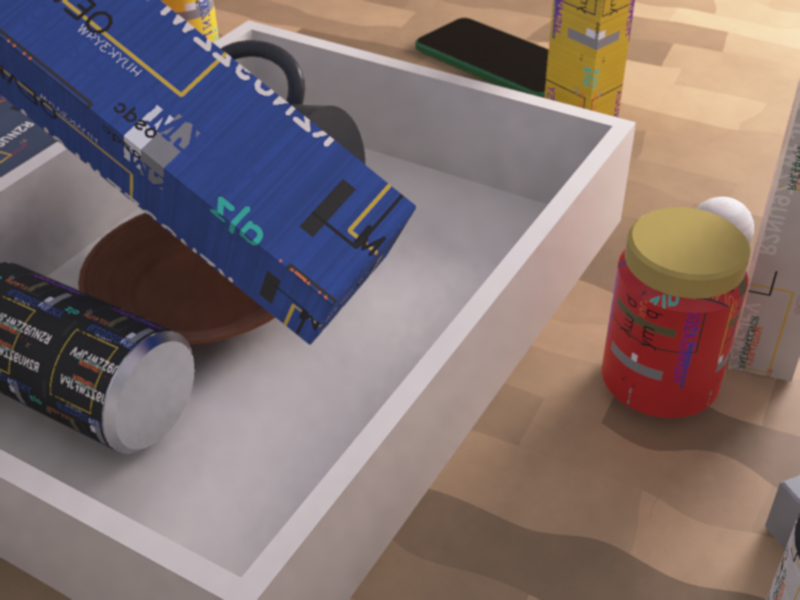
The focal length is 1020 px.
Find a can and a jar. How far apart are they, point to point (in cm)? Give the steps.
Can: pixel (90, 362), depth ≈ 49.3 cm
Jar: pixel (675, 311), depth ≈ 49.4 cm
Difference in the image plane ≈ 28.3 cm
Depth difference = 49.4 − 49.3 = 0.1 cm
Distance = √(difference in the image plane² + depth difference²) = √(28.3² + 0.1²) = 28.3 cm
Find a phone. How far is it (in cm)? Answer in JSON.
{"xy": [489, 55], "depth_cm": 85.1}
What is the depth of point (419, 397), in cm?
46.0
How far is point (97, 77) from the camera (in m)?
0.473
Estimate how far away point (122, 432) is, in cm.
50.0
